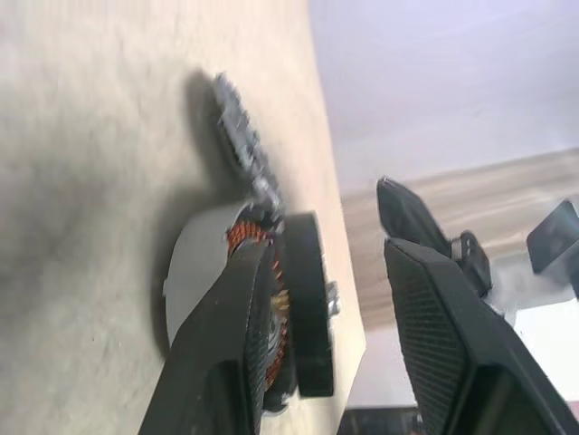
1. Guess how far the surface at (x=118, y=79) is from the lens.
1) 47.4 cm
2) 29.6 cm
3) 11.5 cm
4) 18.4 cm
3) 11.5 cm
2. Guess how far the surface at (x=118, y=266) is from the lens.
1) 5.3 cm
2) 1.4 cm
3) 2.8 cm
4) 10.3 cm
4) 10.3 cm
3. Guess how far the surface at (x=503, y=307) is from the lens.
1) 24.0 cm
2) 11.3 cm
1) 24.0 cm
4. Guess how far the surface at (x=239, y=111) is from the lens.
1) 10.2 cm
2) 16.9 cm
2) 16.9 cm
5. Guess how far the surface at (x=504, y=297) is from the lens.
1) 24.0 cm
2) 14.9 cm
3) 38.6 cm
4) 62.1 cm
1) 24.0 cm
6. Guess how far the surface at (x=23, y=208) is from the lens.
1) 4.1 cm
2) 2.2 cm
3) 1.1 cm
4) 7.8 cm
4) 7.8 cm
